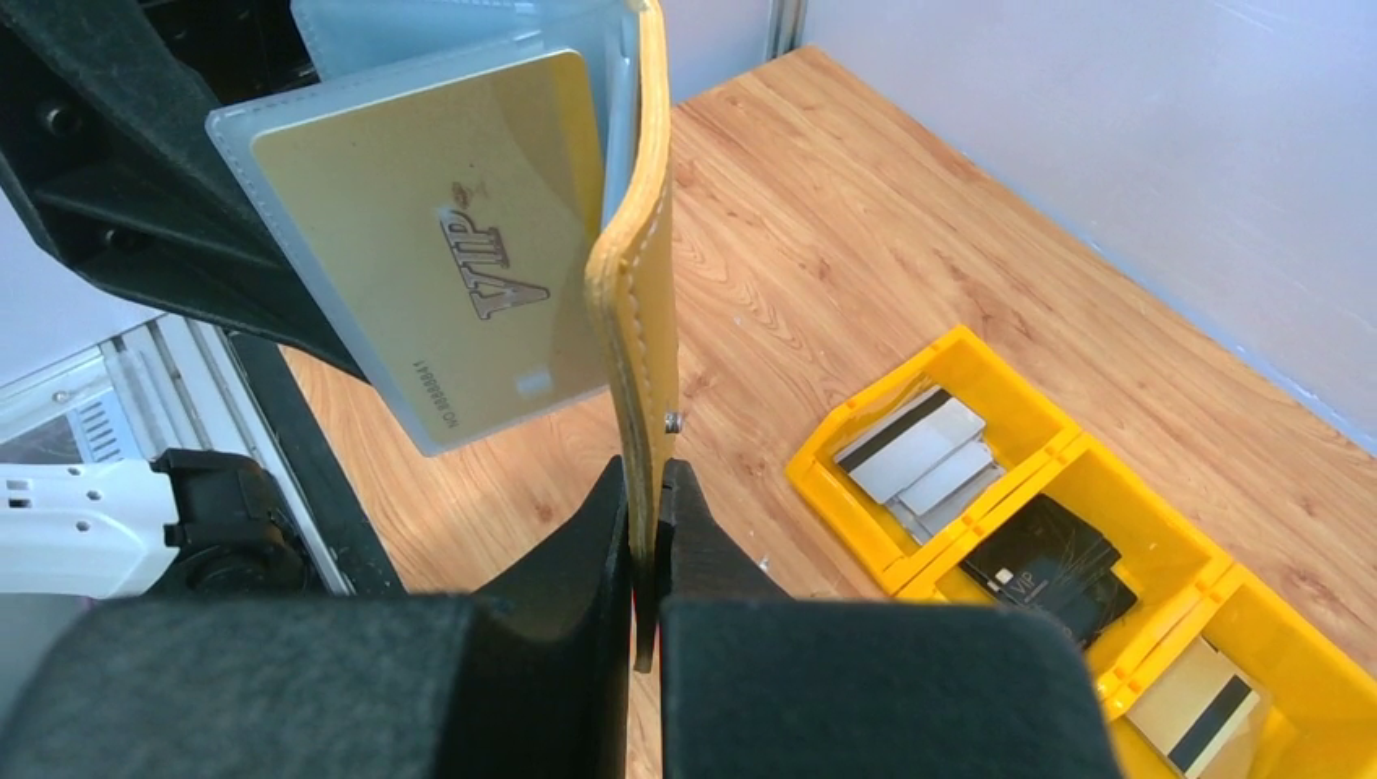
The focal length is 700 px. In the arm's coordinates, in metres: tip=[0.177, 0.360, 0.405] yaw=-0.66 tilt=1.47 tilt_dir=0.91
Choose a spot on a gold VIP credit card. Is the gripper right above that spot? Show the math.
Gold VIP credit card: at (437, 179)
Where the gripper would land: (654, 477)
Offset right in the image ≈ -0.039 m
Offset up in the image ≈ 0.032 m
Image right, in the arm's axes = (cos(yaw), sin(yaw)) = (cos(-0.66), sin(-0.66)) = (0.790, -0.613)
Image up, in the arm's axes = (-sin(yaw), cos(yaw)) = (0.613, 0.790)
Move = offset right * image right + offset up * image up = -0.039 * (0.790, -0.613) + 0.032 * (0.613, 0.790) = (-0.011, 0.049) m
Target = tip + move = (0.177, 0.360) + (-0.011, 0.049) = (0.166, 0.409) m
Distance to move = sqrt((-0.011)^2 + 0.049^2) = 0.050 m
Lined up (within 0.02 m)? 0.050 >= 0.02, so no
